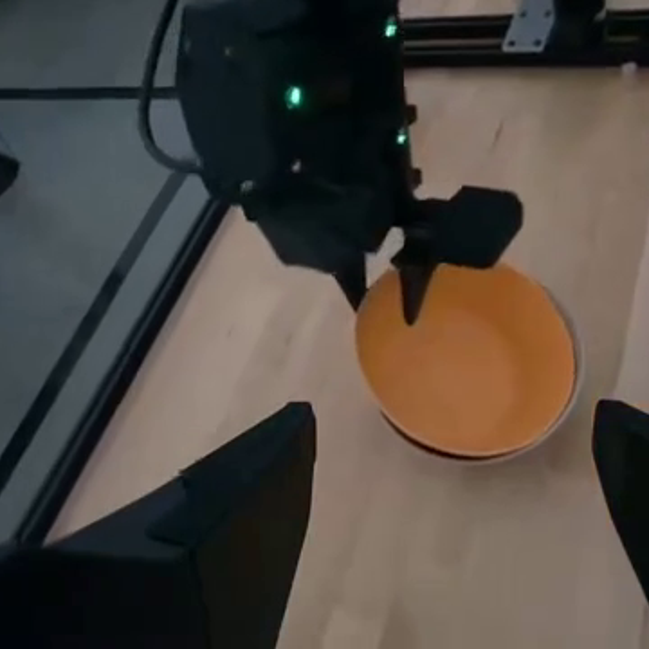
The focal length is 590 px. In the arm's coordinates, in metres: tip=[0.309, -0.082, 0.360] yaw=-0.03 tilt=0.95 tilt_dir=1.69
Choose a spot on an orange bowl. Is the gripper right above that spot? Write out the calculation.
Orange bowl: at (469, 372)
Spot straight below the gripper: (529, 639)
Error right in the picture ≈ -0.025 m
Error up in the picture ≈ 0.187 m
Picture right, in the arm's axes = (cos(yaw), sin(yaw)) = (cos(-0.03), sin(-0.03)) = (1.000, -0.030)
Picture up, in the arm's axes = (-sin(yaw), cos(yaw)) = (0.030, 1.000)
Move = error right × picture right + error up × picture up = -0.025 × (1.000, -0.030) + 0.187 × (0.030, 1.000) = (-0.019, 0.188) m
Goal = tip + move = (0.309, -0.082) + (-0.019, 0.188) = (0.290, 0.106) m
Length of the move = √((-0.019)² + 0.188²) = 0.189 m
Lined up (within 0.02 m)? 0.189 ≥ 0.02, so no
